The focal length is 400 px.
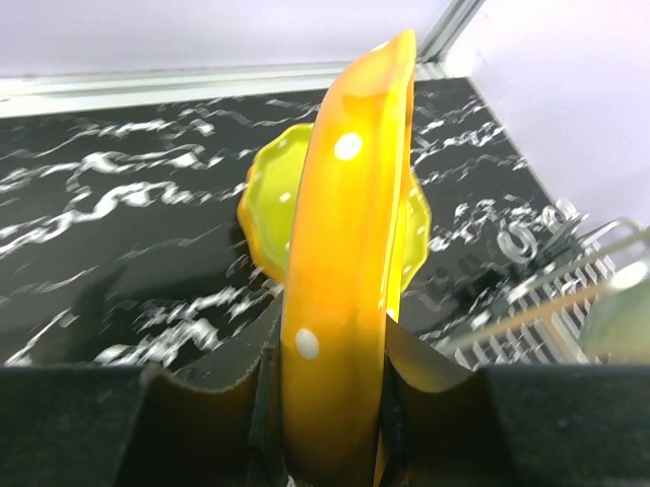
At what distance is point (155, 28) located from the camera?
1.425ft

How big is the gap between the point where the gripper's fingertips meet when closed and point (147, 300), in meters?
0.229

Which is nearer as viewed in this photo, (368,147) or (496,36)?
(368,147)

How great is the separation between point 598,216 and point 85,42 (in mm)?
683

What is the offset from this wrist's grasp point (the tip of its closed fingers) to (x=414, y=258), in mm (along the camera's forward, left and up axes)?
(258, -89, 9)

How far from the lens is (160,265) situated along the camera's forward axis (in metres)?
0.341

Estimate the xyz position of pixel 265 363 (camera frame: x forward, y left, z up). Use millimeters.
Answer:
(82, 13, -24)

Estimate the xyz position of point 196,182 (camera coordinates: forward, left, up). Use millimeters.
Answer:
(387, 129, 64)

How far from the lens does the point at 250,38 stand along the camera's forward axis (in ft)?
1.651

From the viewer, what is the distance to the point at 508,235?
0.431 meters

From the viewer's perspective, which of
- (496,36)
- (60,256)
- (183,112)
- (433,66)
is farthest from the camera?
(433,66)

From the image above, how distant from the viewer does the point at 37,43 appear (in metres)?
0.392

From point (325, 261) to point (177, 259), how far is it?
29.3cm

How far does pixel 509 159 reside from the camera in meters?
0.615

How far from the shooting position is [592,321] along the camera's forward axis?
7.91 inches

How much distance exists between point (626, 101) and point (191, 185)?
21.19 inches

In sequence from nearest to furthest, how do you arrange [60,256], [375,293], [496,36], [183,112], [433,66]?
[375,293]
[60,256]
[183,112]
[496,36]
[433,66]

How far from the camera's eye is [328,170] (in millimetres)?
89

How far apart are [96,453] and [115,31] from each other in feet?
1.649

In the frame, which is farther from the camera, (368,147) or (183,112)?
(183,112)

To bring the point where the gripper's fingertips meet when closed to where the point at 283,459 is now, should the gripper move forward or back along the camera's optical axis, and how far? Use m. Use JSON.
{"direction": "back", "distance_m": 0.047}

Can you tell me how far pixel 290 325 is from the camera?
0.089m

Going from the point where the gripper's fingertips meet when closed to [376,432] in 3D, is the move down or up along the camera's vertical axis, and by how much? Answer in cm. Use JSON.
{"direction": "down", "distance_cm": 2.1}

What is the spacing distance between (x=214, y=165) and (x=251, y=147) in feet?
0.161

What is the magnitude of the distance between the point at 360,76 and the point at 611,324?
17.4 cm

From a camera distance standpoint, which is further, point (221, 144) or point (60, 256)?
point (221, 144)

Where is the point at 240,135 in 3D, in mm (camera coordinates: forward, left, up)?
(432, 97, 122)
